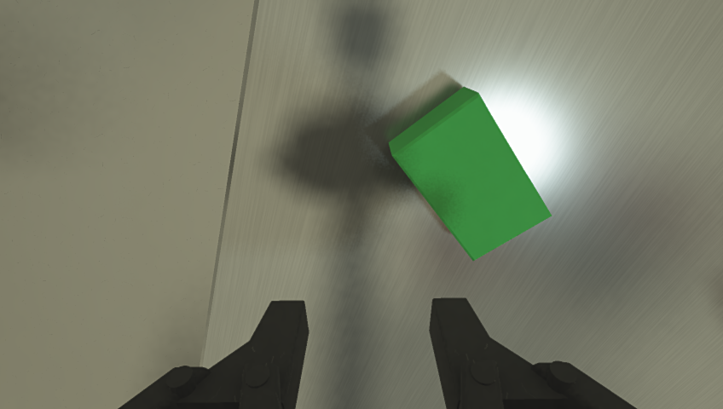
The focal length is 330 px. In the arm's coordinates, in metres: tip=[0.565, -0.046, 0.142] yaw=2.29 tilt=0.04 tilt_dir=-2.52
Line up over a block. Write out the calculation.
Block: at (469, 174)
Spot straight below the gripper: (366, 229)
Offset right in the image ≈ 0.032 m
Offset up in the image ≈ 0.029 m
Image right, in the arm's axes = (cos(yaw), sin(yaw)) = (cos(2.29), sin(2.29)) = (-0.659, 0.752)
Image up, in the arm's axes = (-sin(yaw), cos(yaw)) = (-0.752, -0.659)
Move = offset right · image right + offset up · image up = 0.032 · (-0.659, 0.752) + 0.029 · (-0.752, -0.659) = (-0.043, 0.005) m
Target = tip + move = (0.565, -0.046) + (-0.043, 0.005) = (0.522, -0.041) m
Distance to move = √((-0.043)² + 0.005²) = 0.043 m
Lined up to begin with (within 0.02 m)? 0.043 ≥ 0.02, so no
